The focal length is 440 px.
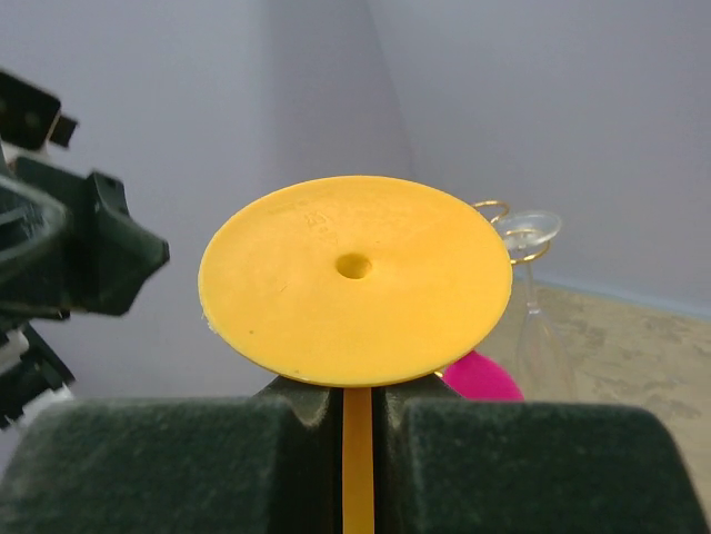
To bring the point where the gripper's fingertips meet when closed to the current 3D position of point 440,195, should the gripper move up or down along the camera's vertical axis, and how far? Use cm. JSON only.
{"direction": "up", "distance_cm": 3.8}

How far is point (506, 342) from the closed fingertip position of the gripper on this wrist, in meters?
0.68

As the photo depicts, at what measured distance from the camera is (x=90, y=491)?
0.03 m

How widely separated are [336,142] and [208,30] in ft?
1.00

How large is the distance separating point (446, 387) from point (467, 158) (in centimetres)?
88.3

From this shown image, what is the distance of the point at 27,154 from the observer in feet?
0.92

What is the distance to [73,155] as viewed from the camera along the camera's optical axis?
0.66 m

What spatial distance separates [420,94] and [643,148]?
441 millimetres

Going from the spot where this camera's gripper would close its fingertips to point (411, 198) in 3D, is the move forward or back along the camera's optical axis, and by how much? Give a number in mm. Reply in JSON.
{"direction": "back", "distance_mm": 26}

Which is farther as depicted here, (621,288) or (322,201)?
(621,288)

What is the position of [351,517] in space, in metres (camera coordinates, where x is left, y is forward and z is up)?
(0.002, 0.087, -0.049)

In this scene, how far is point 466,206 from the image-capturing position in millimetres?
119

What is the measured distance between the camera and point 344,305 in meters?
0.10

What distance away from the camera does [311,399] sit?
0.252ft

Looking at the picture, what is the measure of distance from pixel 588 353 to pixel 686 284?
0.639 feet

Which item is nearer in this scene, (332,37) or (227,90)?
(227,90)

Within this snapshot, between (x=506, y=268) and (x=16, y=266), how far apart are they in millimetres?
204

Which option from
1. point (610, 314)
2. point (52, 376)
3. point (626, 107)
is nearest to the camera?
point (52, 376)

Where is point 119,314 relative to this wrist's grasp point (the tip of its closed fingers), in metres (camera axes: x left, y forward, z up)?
(0.141, 0.103, -0.008)

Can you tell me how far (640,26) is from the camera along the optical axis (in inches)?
22.01

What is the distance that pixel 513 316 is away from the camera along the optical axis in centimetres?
82.1

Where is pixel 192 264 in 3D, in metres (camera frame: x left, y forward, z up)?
(0.306, 0.783, 0.016)

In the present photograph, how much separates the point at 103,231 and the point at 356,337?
0.22 metres

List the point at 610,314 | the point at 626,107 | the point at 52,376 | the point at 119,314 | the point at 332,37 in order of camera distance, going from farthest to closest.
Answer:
the point at 332,37, the point at 610,314, the point at 626,107, the point at 52,376, the point at 119,314

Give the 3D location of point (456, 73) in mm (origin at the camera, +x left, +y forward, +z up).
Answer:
(-175, 813, 372)

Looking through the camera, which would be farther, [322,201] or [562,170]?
[562,170]

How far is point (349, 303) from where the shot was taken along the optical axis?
0.10 m
